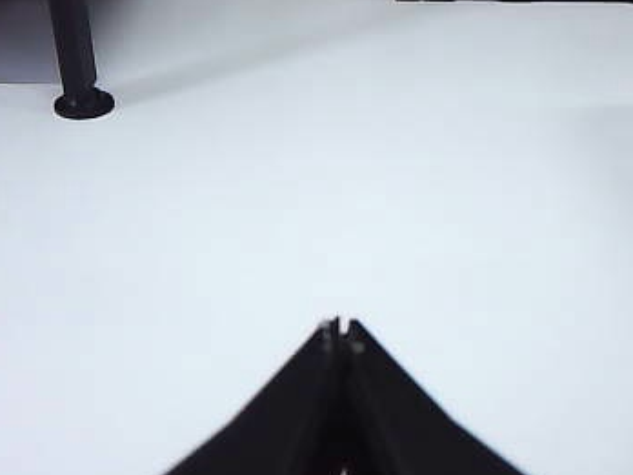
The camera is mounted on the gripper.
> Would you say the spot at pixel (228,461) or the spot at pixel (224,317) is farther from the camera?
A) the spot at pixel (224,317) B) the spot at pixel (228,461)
A
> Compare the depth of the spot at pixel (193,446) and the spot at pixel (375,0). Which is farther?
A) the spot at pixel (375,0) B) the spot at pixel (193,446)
A
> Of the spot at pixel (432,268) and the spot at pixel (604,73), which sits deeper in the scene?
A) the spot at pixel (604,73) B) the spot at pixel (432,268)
A
